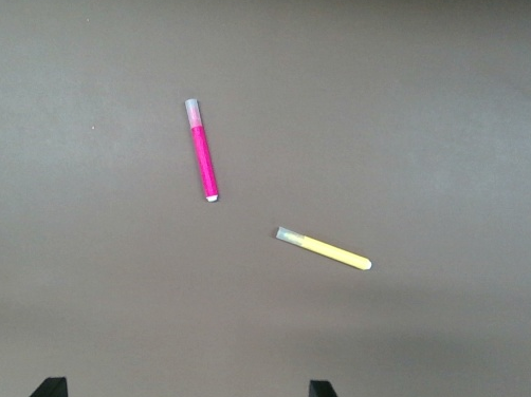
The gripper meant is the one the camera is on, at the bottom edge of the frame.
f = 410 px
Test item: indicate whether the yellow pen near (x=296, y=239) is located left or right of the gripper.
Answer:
right
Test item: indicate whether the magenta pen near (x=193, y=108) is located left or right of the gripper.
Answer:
left
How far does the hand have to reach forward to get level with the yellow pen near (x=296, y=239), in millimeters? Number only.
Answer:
385
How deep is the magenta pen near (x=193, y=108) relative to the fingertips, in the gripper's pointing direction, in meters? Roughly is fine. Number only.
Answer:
0.39
